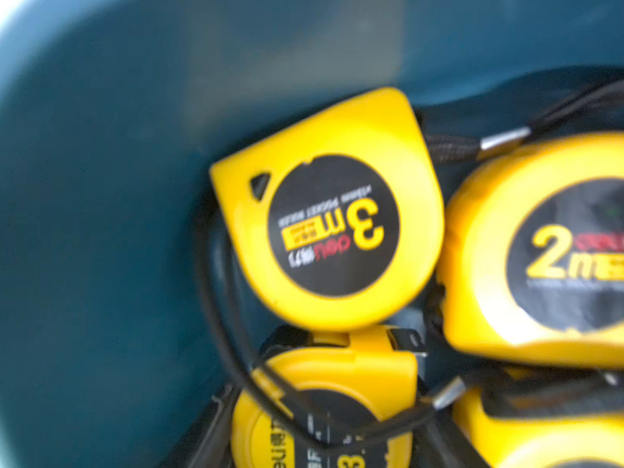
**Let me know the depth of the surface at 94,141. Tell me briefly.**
About 1.8 inches.

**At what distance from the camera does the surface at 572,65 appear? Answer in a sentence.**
Its depth is about 2.5 inches.

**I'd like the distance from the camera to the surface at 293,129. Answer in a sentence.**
I'd estimate 2.5 inches.

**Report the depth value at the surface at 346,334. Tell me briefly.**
3.1 inches from the camera.

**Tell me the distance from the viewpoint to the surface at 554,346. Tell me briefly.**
About 2.4 inches.

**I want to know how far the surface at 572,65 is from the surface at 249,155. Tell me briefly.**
approx 3.2 inches

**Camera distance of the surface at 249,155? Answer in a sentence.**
I'd estimate 2.6 inches.

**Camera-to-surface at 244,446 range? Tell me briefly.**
Maybe 2.9 inches.

